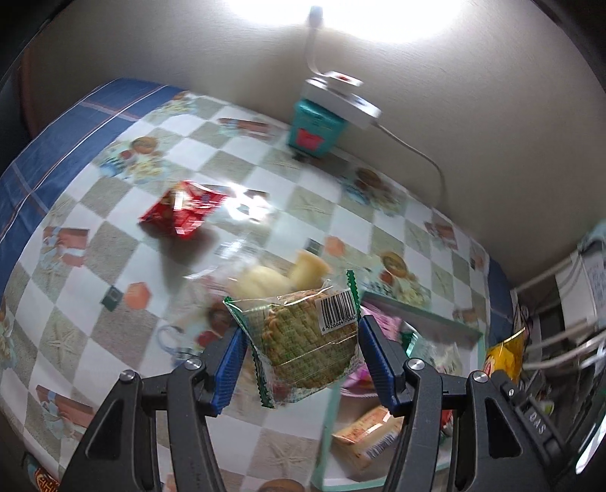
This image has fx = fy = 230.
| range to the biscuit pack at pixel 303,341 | 11 cm |
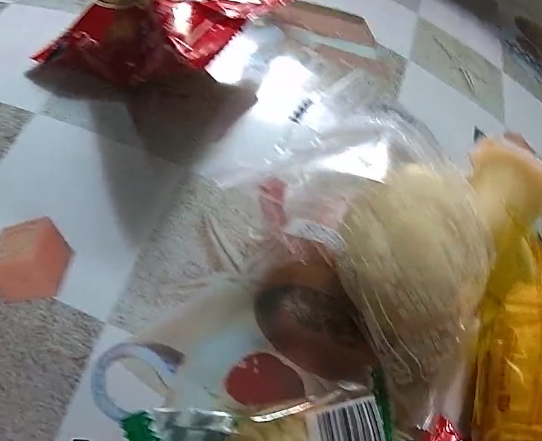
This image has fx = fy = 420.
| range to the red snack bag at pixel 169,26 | 12 cm |
